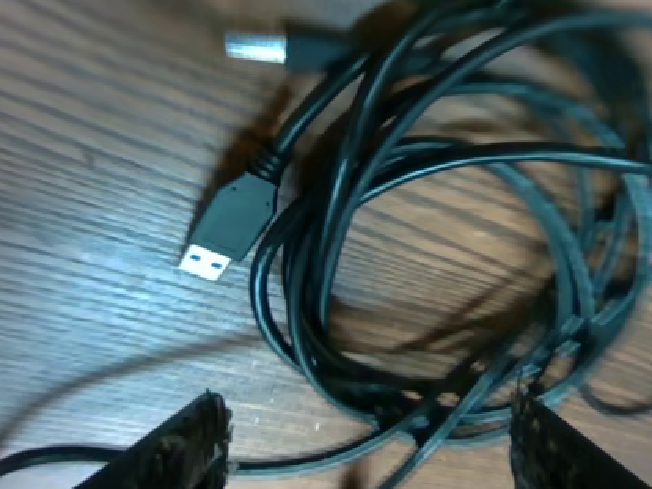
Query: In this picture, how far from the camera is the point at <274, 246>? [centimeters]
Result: 14.1 cm from the camera.
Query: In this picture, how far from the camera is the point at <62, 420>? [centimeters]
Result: 17.3 cm from the camera.
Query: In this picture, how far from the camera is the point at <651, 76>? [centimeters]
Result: 13.6 cm from the camera.
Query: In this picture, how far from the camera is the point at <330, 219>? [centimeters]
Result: 13.1 cm from the camera.
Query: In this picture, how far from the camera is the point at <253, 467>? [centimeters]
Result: 19.5 cm from the camera.
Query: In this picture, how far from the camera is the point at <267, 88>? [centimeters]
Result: 12.8 cm from the camera.
